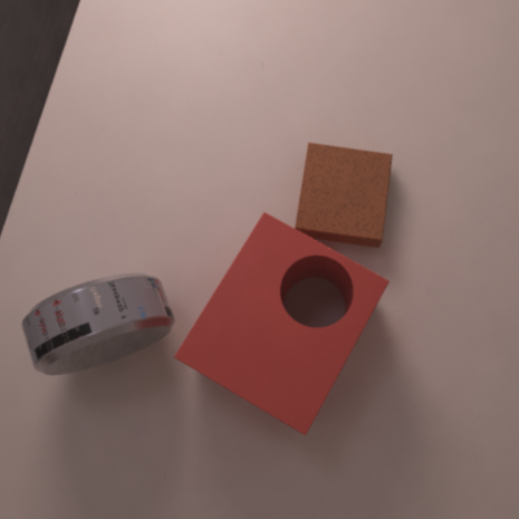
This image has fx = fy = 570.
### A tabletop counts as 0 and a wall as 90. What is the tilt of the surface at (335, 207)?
0°.

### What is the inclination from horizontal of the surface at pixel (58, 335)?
17°.

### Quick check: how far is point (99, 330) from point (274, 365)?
4 inches.

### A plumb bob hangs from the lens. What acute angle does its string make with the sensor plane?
76°.

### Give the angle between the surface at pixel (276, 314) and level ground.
0°.

